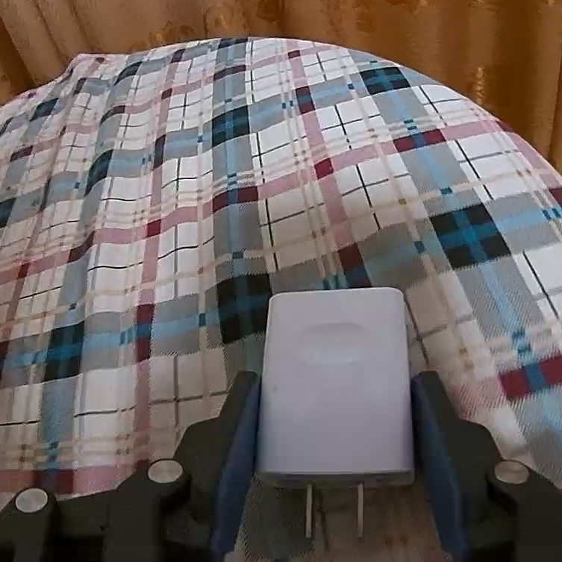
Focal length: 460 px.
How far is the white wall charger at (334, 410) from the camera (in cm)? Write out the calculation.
Real size ≈ 3.7 cm
Edges: (259, 411), (411, 409)
Size in pixels = sqrt((411 - 259)^2 + (411 - 409)^2) = 152 px
Distance from the camera = focal length * real size / size in pixels = 460 * 3.7 / 152 = 11.2 cm
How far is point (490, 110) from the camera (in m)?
0.686
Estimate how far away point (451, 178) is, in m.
0.168
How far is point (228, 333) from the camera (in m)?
0.150
